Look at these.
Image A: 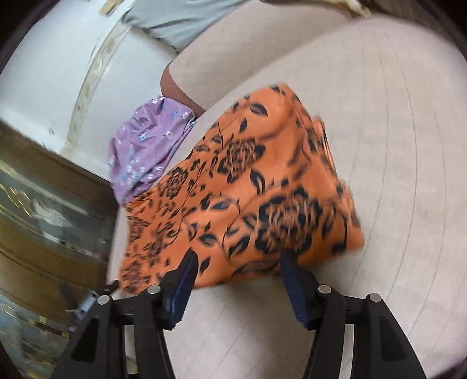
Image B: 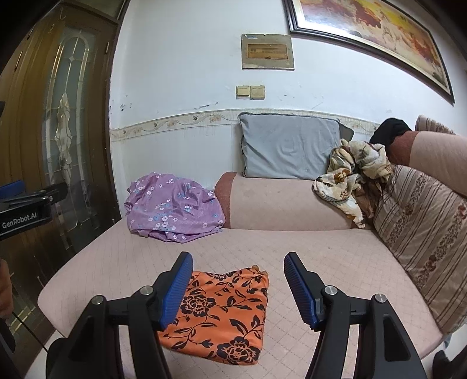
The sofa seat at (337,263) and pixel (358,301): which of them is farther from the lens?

The sofa seat at (337,263)

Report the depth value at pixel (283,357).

23.3cm

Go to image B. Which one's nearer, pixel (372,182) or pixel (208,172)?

Pixel (372,182)

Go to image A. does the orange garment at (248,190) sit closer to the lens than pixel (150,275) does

Yes

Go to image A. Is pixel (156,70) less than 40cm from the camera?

No

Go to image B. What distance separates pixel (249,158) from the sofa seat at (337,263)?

66.9cm

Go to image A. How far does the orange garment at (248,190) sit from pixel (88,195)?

124.2cm

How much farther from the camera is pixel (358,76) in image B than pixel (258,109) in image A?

58.4cm

